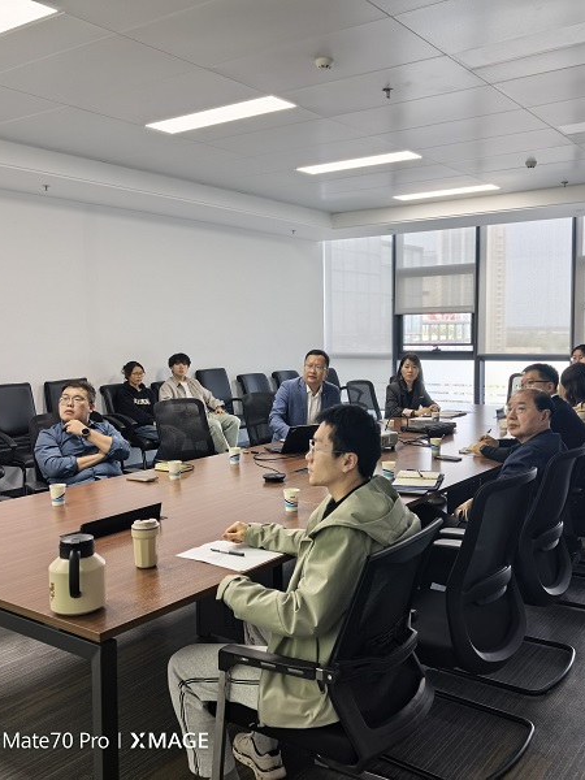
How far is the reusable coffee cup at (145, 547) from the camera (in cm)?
236.9
